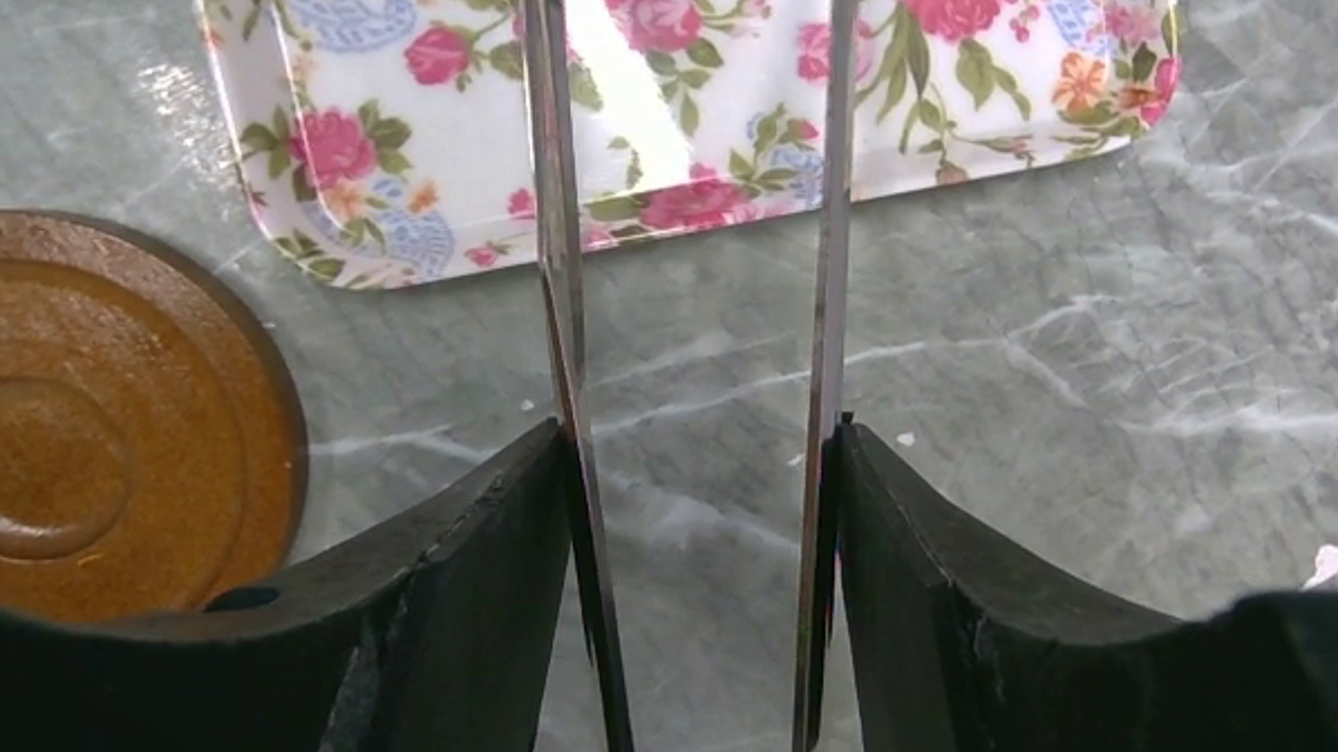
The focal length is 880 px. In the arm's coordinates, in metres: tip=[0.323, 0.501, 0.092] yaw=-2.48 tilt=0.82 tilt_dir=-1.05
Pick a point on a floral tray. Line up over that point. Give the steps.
Floral tray: pixel (338, 202)
Where the gripper would land: (671, 387)
Offset right in the image: about -0.074 m
Offset up in the image: about 0.043 m
Image right, in the arm's axes = (cos(yaw), sin(yaw)) = (cos(-2.48), sin(-2.48)) = (-0.789, -0.614)
Image up, in the arm's axes = (-sin(yaw), cos(yaw)) = (0.614, -0.789)
Move = offset right * image right + offset up * image up = -0.074 * (-0.789, -0.614) + 0.043 * (0.614, -0.789) = (0.085, 0.012) m
New position = tip + move = (0.323, 0.501) + (0.085, 0.012) = (0.408, 0.513) m
Length of the move = sqrt(0.085^2 + 0.012^2) = 0.086 m
Lined up already (within 0.02 m)? 0.086 >= 0.02, so no
